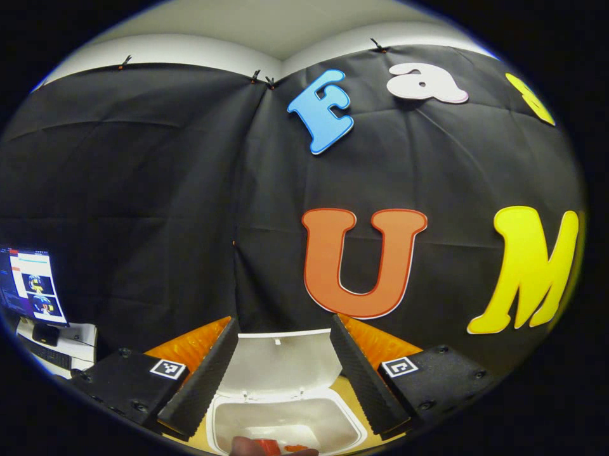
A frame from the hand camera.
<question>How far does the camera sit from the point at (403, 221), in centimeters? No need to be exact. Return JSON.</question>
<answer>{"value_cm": 38}</answer>
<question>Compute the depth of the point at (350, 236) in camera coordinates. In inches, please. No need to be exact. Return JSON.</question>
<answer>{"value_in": 18}</answer>
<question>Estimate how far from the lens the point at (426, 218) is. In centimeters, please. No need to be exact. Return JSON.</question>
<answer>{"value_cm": 35}</answer>
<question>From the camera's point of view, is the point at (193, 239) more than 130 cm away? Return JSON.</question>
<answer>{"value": false}</answer>
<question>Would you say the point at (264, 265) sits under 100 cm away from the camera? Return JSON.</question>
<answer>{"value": true}</answer>
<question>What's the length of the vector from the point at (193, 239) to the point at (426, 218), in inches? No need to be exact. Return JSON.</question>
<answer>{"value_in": 25}</answer>
